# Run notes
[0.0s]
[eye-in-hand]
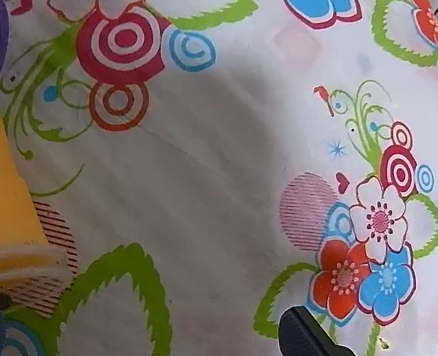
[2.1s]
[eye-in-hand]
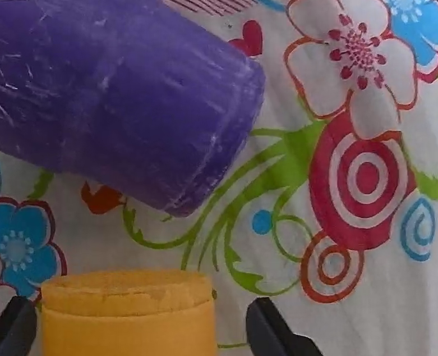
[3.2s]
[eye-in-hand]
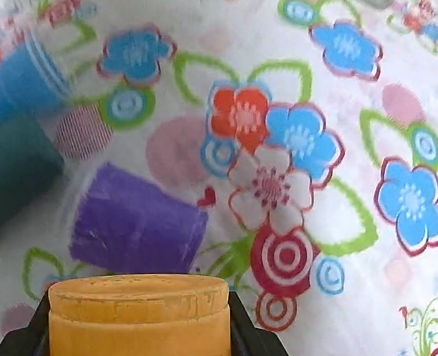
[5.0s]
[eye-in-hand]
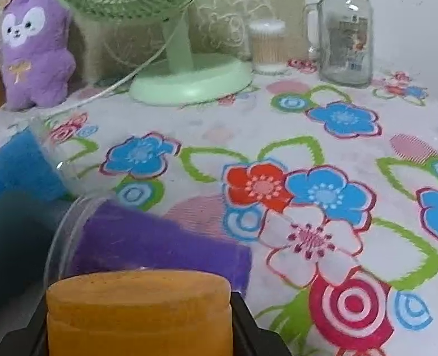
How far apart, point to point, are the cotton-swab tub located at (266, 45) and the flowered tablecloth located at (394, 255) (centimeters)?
36.4
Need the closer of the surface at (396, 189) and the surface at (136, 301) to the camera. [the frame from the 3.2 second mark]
surface at (136, 301)
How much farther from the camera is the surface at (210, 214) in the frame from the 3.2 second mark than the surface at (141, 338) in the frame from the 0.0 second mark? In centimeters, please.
11.4
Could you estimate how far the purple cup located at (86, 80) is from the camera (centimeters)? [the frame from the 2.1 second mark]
6.6
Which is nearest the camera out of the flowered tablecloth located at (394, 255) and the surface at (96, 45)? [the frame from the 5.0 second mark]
flowered tablecloth located at (394, 255)
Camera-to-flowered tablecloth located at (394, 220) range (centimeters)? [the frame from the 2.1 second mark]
13.8
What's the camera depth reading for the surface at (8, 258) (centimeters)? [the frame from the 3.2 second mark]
23.1
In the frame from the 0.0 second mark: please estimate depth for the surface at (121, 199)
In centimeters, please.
15.3
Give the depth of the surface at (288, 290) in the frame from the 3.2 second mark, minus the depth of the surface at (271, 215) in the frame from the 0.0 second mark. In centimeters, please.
7.2
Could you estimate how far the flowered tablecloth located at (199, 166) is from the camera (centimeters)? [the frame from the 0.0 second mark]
16.2
